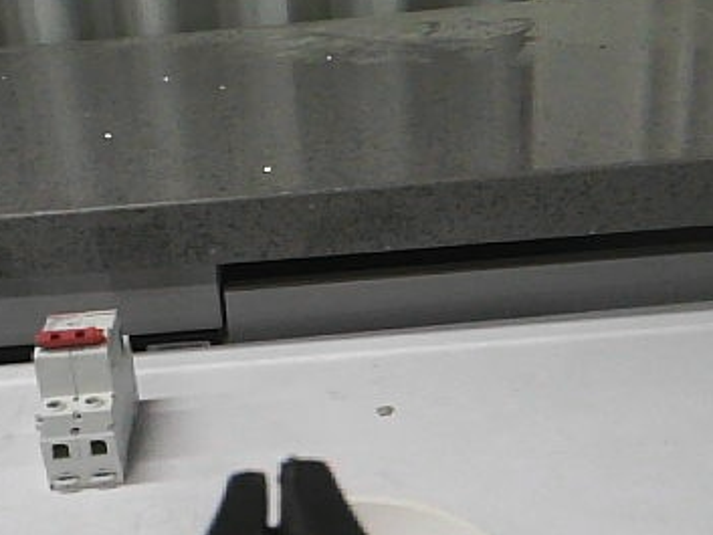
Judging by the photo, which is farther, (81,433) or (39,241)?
(39,241)

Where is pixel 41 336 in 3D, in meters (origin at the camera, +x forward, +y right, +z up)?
(0.461, -0.149, -0.033)

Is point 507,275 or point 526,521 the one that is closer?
point 526,521

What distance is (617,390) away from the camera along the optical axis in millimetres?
532

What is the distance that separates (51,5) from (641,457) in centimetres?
78.5

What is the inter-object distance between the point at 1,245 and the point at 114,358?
123mm

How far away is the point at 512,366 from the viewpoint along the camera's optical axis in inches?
22.01

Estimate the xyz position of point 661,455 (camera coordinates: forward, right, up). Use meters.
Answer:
(0.477, 0.140, -0.087)

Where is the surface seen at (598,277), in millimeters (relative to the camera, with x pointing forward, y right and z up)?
(608, 143, -6)

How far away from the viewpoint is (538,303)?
0.612m

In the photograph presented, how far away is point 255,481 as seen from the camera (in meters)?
0.106

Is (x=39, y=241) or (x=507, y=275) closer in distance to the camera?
(x=39, y=241)

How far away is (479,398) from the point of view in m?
0.529

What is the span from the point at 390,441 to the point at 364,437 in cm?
1.4

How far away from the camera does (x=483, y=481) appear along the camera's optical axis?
18.25 inches

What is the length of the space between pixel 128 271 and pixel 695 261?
1.096ft

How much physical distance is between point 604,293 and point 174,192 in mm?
264

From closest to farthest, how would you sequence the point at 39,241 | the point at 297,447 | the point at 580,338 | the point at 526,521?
the point at 526,521 < the point at 297,447 < the point at 39,241 < the point at 580,338

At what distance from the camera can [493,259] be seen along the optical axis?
0.605 meters

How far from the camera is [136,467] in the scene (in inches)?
19.05

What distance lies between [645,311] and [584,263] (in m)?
0.048

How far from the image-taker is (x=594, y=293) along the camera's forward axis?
2.010 feet

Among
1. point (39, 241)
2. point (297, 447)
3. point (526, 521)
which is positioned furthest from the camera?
point (39, 241)
